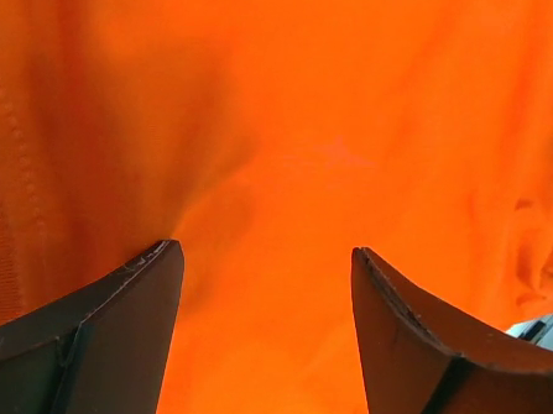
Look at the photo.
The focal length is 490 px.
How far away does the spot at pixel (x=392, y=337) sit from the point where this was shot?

It's roughly 9.3 centimeters from the lens.

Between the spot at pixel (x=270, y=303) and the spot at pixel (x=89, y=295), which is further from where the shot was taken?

That's the spot at pixel (x=270, y=303).

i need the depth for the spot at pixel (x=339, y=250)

Depth: 23.6 centimeters.

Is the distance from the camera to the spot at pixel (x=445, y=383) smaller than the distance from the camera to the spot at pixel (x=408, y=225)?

yes

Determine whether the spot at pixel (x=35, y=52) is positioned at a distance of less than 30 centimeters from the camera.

yes

